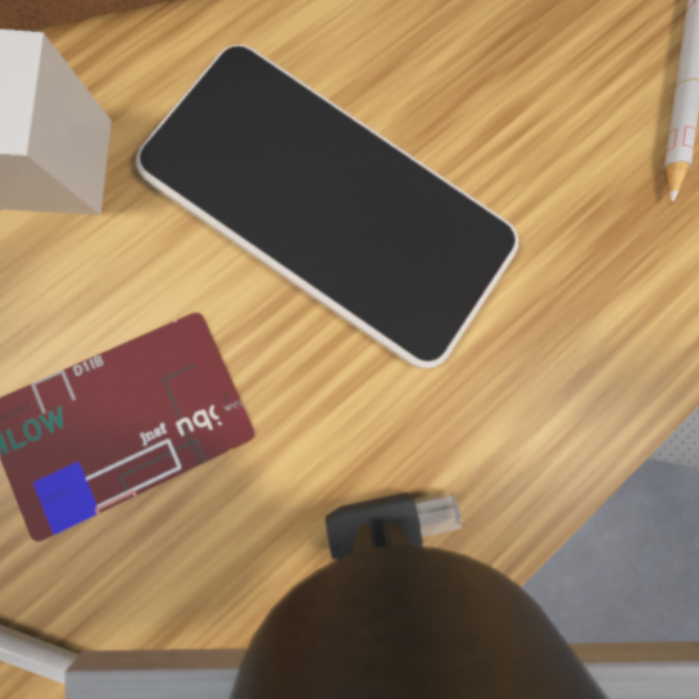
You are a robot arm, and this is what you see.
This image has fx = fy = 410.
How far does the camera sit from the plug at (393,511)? About 5.6 in.
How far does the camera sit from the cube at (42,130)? About 5.0 in.
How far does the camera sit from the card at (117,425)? About 5.9 in.
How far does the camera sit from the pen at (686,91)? About 6.8 in.
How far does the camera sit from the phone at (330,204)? About 6.2 in.
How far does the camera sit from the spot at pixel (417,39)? About 7.0 in.
